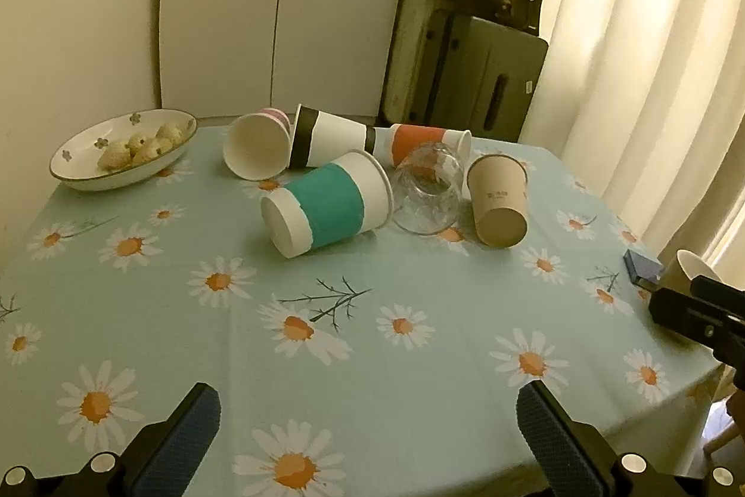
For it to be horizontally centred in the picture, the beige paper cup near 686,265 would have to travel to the left.
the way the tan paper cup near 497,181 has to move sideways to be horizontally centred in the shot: left.
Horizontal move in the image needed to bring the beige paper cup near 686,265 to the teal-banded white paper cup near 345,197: left.
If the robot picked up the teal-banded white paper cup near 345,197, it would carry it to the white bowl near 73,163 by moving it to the left in the frame.
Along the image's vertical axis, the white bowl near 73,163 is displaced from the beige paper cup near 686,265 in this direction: up.
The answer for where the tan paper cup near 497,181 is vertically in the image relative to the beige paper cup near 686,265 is up.
